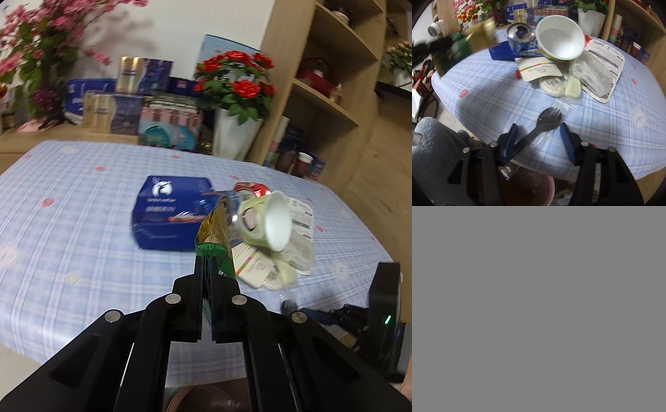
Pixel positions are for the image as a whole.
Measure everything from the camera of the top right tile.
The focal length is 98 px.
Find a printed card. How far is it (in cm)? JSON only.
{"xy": [539, 68], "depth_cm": 16.0}
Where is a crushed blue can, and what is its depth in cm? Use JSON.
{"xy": [521, 35], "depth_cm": 15.4}
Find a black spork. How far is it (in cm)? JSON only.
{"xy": [547, 120], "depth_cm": 12.8}
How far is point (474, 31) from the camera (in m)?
0.089
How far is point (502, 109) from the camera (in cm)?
14.4
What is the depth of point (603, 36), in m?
0.380
